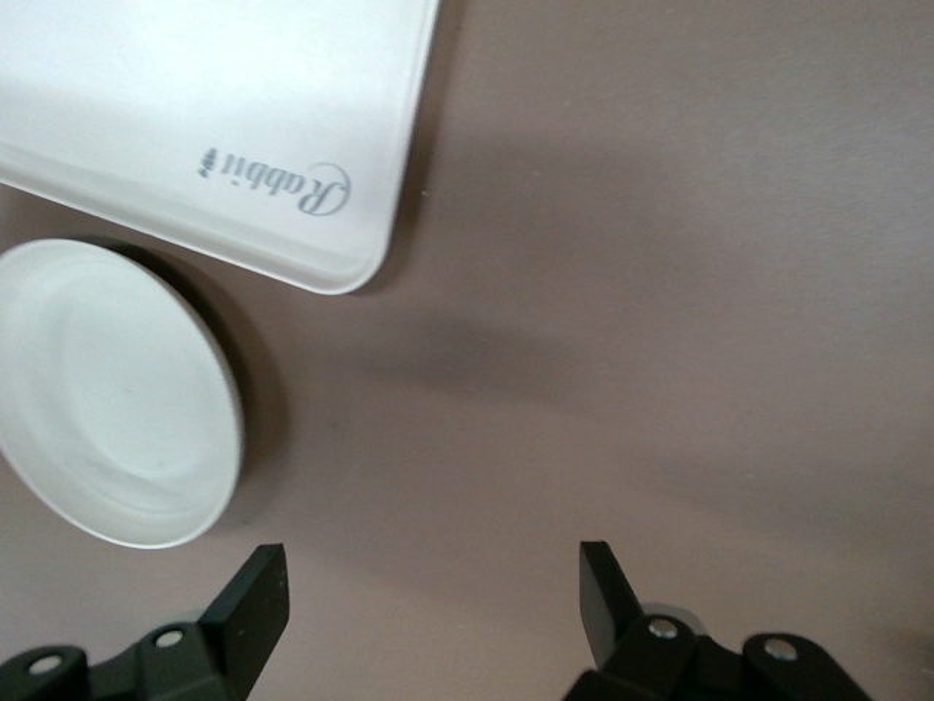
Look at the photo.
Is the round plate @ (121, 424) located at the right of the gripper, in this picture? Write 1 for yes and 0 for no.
0
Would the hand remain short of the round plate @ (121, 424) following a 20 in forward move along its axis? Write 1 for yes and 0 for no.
0
